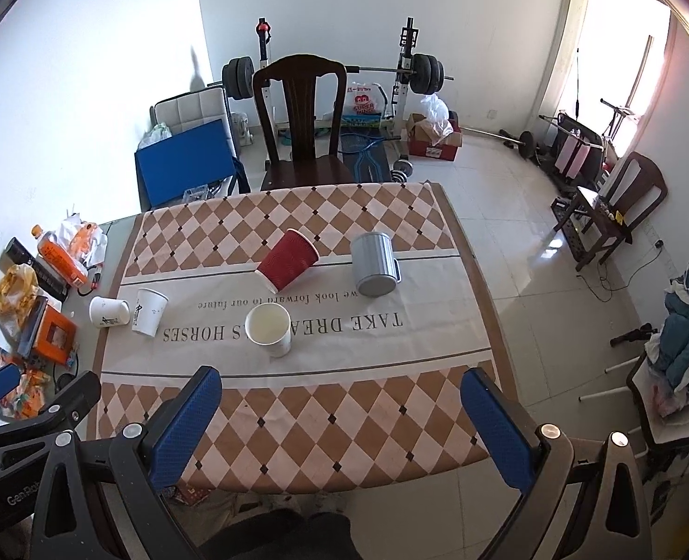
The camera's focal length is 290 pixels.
The white paper cup at [270, 329] is how far from the camera?
A. 18.3 inches B. 34.0 inches
Answer:
A
If I'm looking through this camera, how far away is the white printed cup at [149, 311]?
A. 19.3 inches B. 9.2 inches
Answer:
A
The grey metal mug at [374, 264] — depth?
A. 21.2 inches B. 10.4 inches C. 5.2 inches
Answer:
A
Between the red ribbed paper cup at [288, 265] and pixel [415, 92], which is further from where the shot was taken?
A. pixel [415, 92] B. the red ribbed paper cup at [288, 265]
Answer:
A
Tell me the depth offset from pixel [188, 426] to pixel [152, 77].
A. 19.4 inches B. 35.3 inches
Answer:
B
